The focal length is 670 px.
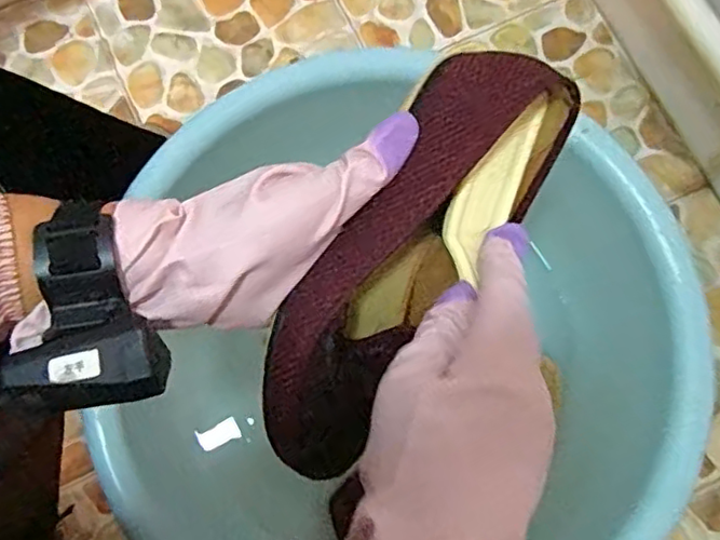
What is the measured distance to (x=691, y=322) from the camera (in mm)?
497

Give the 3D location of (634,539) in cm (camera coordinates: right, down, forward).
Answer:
(18.2, 18.0, 46.4)

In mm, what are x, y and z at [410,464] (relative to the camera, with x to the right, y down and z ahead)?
(20, 77, 268)

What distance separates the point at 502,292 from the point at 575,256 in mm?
345

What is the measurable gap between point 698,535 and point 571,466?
0.33 m

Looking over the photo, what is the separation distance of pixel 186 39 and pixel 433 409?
739 mm

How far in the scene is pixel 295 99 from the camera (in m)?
0.52

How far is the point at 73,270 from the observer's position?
29.1cm

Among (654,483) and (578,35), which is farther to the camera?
(578,35)

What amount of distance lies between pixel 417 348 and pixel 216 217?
0.11 metres

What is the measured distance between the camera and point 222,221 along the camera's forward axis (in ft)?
1.02

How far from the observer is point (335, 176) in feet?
1.04

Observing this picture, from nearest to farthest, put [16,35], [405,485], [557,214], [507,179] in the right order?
[405,485] → [507,179] → [557,214] → [16,35]

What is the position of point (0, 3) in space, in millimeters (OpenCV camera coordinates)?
(-473, -350, 846)

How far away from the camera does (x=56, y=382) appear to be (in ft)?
0.93

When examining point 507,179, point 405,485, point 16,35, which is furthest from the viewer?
point 16,35

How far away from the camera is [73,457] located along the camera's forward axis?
28.41 inches

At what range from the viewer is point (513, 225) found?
1.162 feet

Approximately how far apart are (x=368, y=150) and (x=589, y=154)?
242mm

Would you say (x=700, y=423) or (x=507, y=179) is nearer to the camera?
(x=507, y=179)

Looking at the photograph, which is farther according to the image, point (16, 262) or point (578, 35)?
point (578, 35)

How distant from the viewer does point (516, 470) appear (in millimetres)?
283

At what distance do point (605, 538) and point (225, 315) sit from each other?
318 mm
